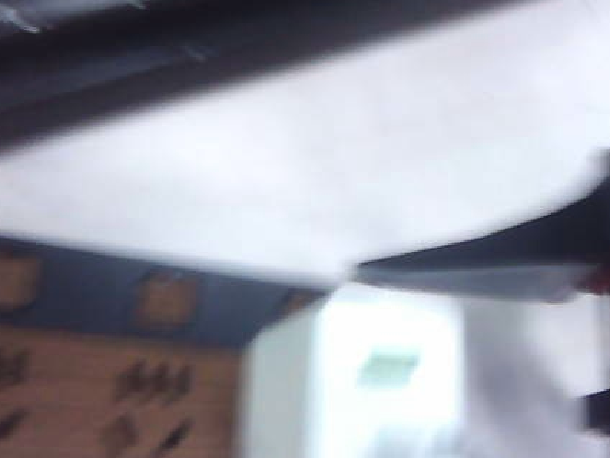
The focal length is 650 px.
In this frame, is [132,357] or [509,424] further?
[509,424]

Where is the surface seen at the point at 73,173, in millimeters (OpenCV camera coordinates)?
(-77, -19, 224)

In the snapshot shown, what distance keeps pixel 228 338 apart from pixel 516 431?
0.410 ft

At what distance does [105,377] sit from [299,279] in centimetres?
7.8

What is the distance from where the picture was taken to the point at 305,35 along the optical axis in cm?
23.2

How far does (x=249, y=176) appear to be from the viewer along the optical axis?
241mm

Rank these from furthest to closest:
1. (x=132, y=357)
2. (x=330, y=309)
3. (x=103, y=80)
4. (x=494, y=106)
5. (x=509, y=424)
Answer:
(x=494, y=106)
(x=509, y=424)
(x=103, y=80)
(x=132, y=357)
(x=330, y=309)

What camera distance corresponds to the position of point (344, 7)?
235 millimetres

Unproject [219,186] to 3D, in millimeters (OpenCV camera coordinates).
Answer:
(-31, -15, 236)

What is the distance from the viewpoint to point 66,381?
7.01 inches

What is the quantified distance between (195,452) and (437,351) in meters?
0.077

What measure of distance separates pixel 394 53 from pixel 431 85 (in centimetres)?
2.1

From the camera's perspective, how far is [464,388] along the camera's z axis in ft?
0.800

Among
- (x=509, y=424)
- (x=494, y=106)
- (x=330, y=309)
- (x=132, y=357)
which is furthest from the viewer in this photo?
(x=494, y=106)

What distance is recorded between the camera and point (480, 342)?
0.822ft

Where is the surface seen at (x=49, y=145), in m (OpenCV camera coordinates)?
(-0.085, -0.028, 0.223)

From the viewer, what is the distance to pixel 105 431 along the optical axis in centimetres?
17.8

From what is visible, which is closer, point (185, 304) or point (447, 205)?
point (185, 304)

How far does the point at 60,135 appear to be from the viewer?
0.731ft

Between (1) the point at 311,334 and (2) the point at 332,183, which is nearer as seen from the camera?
(1) the point at 311,334

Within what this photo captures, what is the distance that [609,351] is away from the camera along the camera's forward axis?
0.880 feet

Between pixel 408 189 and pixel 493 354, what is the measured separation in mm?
73

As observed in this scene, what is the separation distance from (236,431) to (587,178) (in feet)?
0.639
